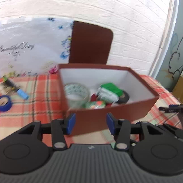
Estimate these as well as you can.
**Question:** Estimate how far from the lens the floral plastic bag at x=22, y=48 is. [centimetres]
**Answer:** Roughly 32.4 centimetres.

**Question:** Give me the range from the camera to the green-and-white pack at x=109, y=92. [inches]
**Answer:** 11.7 inches, roughly.

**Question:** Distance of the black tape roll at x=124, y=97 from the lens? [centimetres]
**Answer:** Depth: 38.1 centimetres.

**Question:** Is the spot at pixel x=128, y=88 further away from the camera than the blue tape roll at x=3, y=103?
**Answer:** Yes.

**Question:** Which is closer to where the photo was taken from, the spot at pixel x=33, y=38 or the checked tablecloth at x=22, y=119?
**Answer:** The checked tablecloth at x=22, y=119 is nearer.

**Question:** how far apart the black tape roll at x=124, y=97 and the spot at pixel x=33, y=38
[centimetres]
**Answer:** It comes to 42.0 centimetres.

